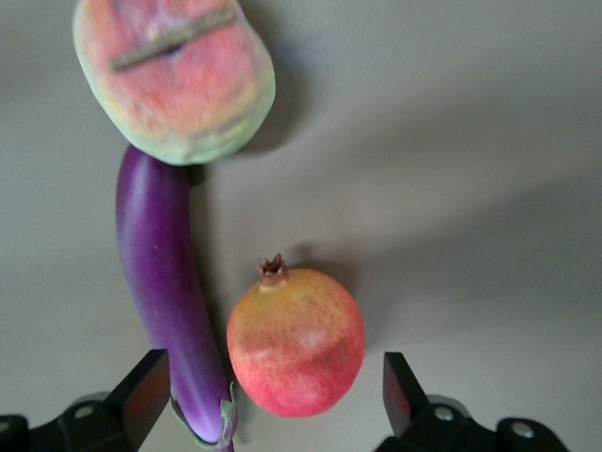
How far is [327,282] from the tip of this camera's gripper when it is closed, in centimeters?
4.8

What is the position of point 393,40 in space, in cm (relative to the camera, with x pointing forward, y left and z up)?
(17.6, -4.4, 9.1)

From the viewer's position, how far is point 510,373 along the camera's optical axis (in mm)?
231

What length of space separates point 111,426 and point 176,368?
13.4 centimetres

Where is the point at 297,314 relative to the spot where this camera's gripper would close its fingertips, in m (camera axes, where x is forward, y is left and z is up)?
(0.010, -0.008, 0.018)

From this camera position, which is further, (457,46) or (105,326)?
(105,326)

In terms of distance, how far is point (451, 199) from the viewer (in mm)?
199

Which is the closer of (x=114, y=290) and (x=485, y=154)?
(x=485, y=154)

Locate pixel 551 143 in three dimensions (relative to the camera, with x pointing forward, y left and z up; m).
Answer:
(0.181, -0.125, 0.042)

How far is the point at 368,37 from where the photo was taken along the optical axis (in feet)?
0.58

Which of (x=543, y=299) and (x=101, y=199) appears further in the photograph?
(x=101, y=199)

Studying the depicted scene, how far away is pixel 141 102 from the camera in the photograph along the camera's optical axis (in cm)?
13.4

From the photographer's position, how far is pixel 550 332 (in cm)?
21.7

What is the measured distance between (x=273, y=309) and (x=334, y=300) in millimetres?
31

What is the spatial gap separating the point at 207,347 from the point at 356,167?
0.15 metres

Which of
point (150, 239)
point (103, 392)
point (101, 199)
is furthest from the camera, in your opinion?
point (103, 392)

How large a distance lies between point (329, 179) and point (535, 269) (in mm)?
128

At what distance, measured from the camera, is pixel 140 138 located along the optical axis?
14.4 cm

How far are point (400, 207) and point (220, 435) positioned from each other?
0.663 feet

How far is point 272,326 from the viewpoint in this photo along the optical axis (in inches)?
6.81

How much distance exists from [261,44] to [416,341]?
0.636 ft

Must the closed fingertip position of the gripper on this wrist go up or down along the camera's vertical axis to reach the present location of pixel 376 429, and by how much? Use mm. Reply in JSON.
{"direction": "down", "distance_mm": 90}

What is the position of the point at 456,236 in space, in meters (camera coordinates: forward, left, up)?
(0.206, -0.087, -0.005)

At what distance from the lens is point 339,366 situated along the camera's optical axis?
0.572 ft

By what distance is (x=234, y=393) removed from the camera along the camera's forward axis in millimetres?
272

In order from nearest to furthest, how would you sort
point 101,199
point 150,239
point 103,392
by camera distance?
point 150,239, point 101,199, point 103,392

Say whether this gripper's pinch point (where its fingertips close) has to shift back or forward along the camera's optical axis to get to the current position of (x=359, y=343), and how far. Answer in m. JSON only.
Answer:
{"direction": "forward", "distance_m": 0.023}
